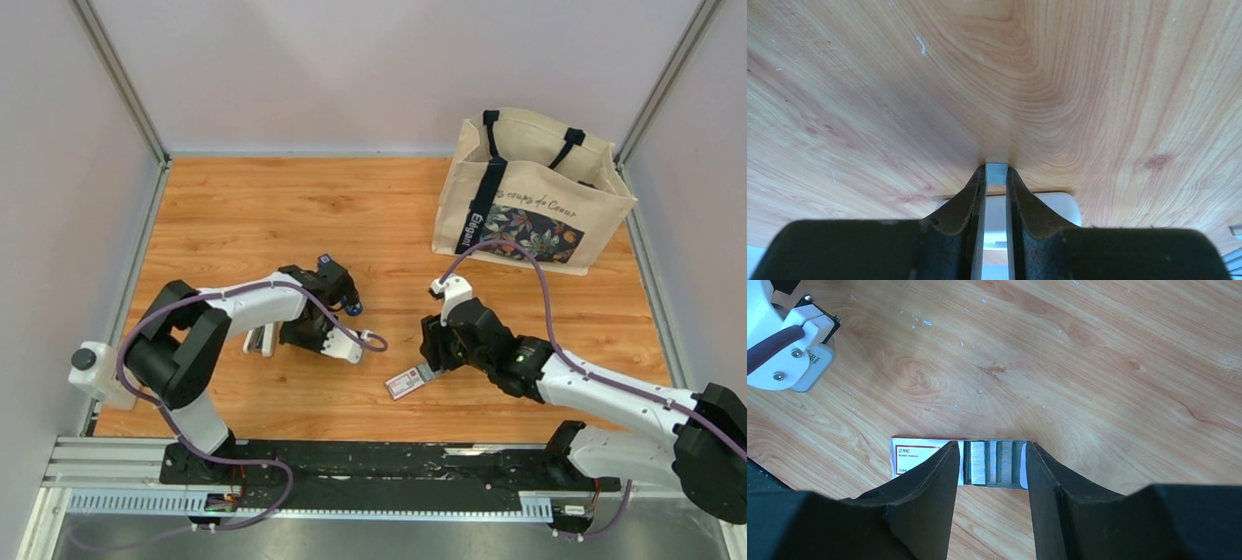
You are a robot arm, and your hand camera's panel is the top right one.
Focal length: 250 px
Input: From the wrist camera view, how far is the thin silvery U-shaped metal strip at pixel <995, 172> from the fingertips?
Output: Something like 3 millimetres.
